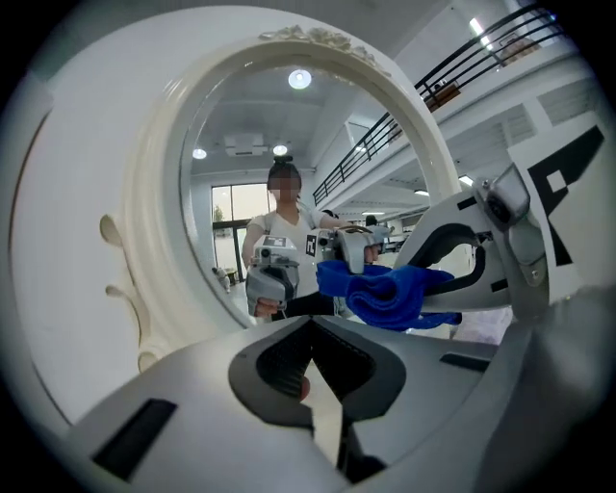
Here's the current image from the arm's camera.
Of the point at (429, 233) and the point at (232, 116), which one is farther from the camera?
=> the point at (232, 116)
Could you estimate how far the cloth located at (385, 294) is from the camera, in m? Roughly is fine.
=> 0.1 m
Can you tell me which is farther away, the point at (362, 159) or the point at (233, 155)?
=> the point at (233, 155)
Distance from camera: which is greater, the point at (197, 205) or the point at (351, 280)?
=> the point at (197, 205)
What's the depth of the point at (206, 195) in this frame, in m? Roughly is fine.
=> 5.2 m
